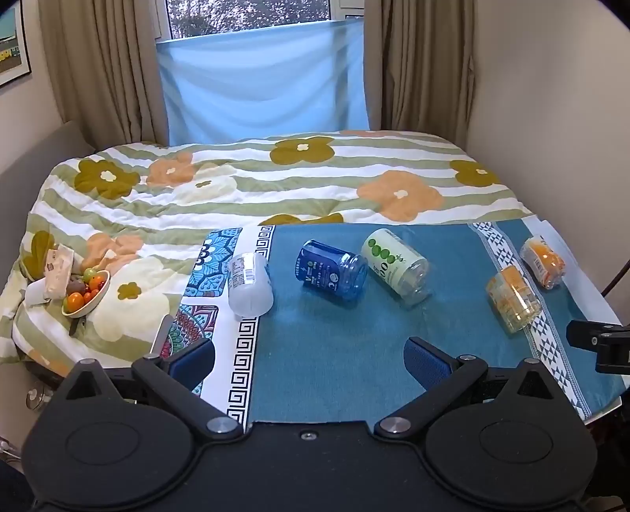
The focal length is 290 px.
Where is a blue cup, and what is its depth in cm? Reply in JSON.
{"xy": [330, 270], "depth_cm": 38.7}
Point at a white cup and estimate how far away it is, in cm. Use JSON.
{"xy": [249, 284], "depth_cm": 37.4}
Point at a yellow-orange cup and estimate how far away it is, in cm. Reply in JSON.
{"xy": [512, 296], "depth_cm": 33.4}
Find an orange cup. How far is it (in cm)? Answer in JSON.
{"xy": [542, 261], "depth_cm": 38.2}
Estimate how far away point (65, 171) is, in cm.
86.3
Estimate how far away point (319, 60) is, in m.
1.265
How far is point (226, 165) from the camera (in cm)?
110.0
